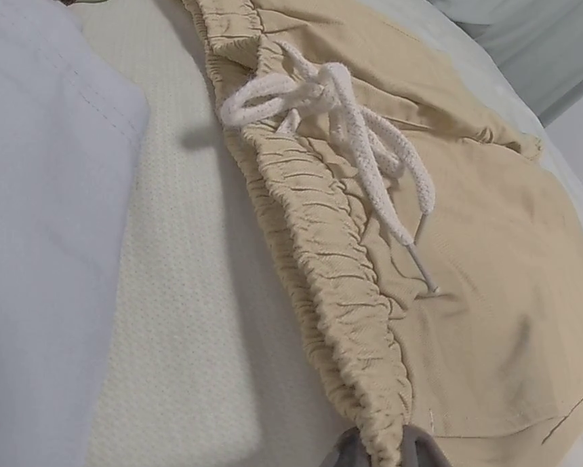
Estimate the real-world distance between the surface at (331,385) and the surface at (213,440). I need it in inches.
1.3 in
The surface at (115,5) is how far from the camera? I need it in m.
0.160 m
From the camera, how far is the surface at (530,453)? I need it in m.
0.122 m
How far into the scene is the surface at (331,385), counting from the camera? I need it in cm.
9.2 cm
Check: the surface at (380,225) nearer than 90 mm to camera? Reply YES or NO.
NO
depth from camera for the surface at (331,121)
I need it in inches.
5.6 in
